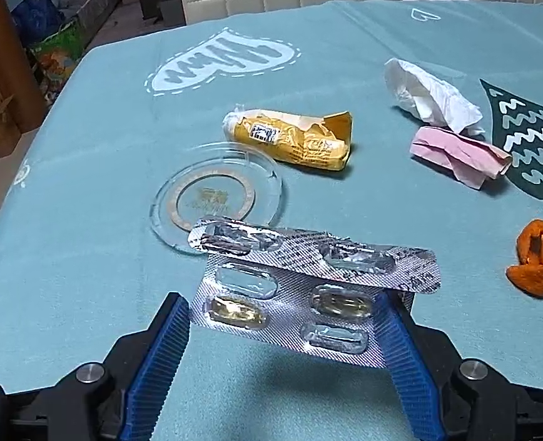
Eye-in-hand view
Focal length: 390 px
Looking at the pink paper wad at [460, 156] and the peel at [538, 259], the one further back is the pink paper wad.
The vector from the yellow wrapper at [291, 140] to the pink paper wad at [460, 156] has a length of 4 in.
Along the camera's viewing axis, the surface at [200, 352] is 7 in out.
